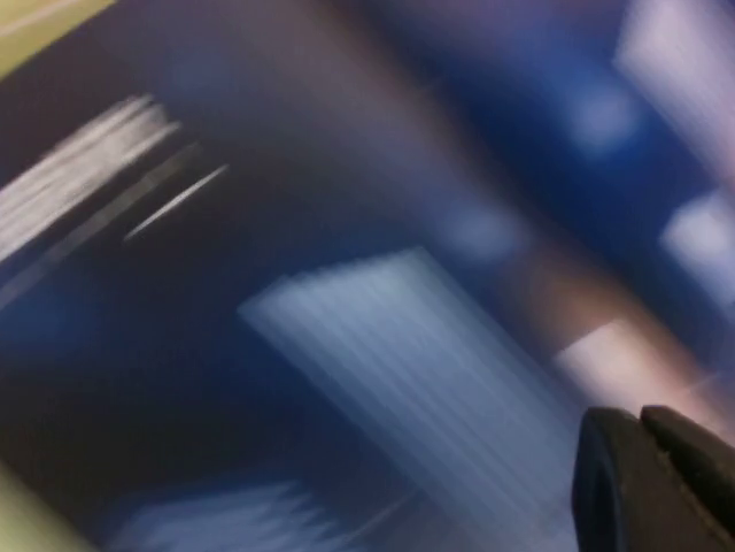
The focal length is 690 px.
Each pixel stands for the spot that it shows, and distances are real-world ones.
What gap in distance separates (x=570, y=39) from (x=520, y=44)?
0.026m

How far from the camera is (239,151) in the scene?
27.4cm

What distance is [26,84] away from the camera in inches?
10.09

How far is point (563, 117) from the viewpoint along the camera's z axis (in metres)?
0.313

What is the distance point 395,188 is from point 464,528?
141mm

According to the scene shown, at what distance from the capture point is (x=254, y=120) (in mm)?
277

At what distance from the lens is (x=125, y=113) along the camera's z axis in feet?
0.866

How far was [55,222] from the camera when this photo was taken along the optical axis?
0.253 meters

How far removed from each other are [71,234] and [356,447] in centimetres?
13.3

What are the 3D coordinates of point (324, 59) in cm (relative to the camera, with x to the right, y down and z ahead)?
(-1.6, -9.4, 28.9)

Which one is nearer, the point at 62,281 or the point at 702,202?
the point at 62,281

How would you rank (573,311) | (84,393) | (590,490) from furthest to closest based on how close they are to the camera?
(573,311) > (84,393) > (590,490)

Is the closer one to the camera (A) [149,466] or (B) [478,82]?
(A) [149,466]

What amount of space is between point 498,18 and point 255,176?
0.133 m

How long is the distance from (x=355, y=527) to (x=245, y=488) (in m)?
0.045

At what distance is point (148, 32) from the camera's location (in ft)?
0.888

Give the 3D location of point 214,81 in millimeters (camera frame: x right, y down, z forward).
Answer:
(-59, -81, 275)

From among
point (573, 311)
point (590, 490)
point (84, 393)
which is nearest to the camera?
point (590, 490)

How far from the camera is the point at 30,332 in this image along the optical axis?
247 mm

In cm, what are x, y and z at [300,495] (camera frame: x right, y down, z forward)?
(-2.4, 8.0, 26.4)

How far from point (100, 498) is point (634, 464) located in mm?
209

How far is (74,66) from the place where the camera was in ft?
0.858

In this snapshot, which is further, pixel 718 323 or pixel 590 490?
pixel 718 323
